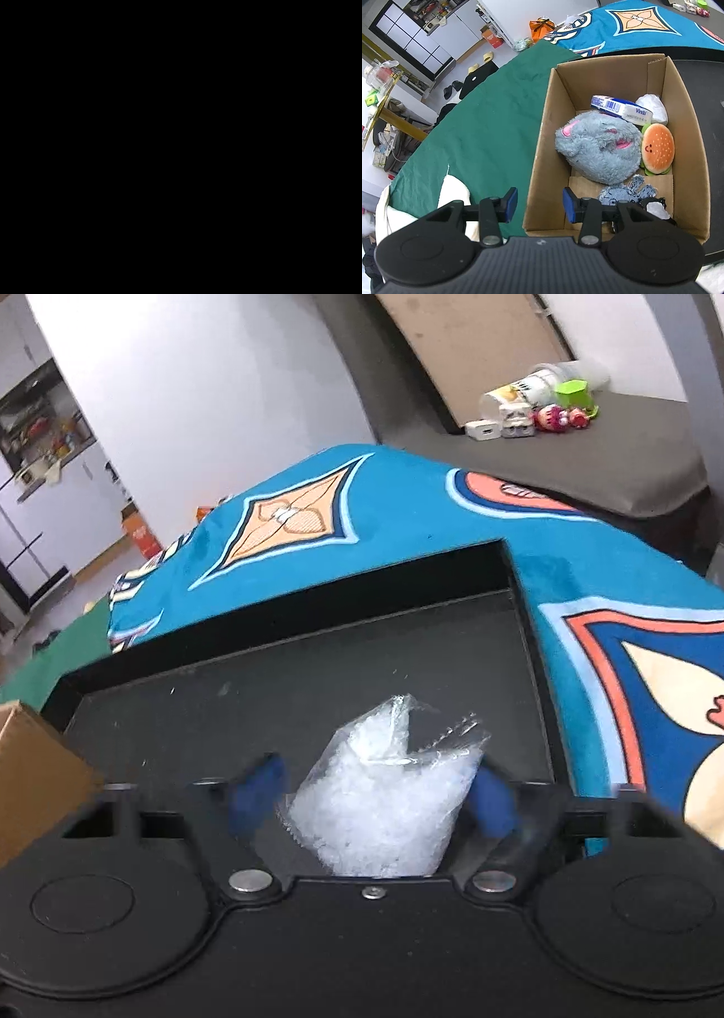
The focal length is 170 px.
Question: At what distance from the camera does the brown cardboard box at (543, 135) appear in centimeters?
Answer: 16.3 centimeters.

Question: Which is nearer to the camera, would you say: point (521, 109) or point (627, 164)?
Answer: Point (627, 164).

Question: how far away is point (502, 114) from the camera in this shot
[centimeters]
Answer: 37.4 centimeters.

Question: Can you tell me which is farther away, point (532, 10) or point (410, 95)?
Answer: Point (410, 95).

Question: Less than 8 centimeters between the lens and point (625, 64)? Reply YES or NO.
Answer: NO.

